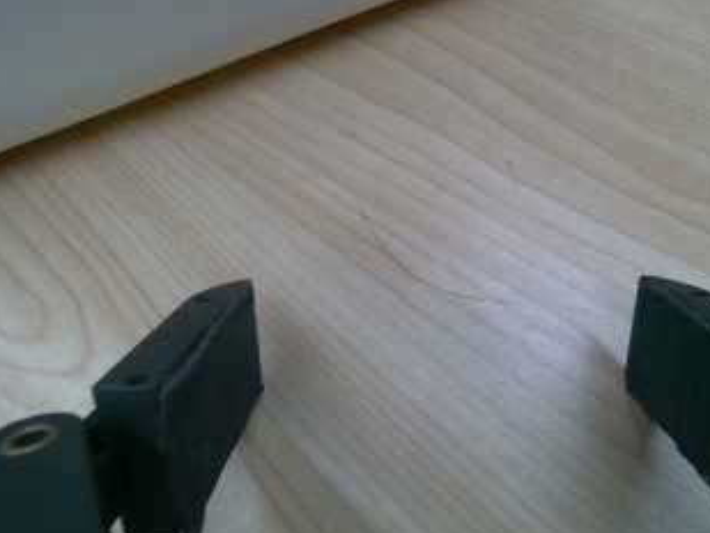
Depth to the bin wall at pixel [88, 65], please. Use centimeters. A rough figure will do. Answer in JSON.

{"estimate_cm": 13}

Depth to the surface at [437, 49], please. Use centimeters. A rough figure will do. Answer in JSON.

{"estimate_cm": 16}

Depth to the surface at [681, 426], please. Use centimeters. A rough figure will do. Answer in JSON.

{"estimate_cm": 7}

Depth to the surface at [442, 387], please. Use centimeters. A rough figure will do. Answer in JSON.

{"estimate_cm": 11}

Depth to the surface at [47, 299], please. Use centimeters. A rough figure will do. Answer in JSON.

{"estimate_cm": 13}

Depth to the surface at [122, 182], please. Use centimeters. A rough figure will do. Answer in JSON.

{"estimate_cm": 14}

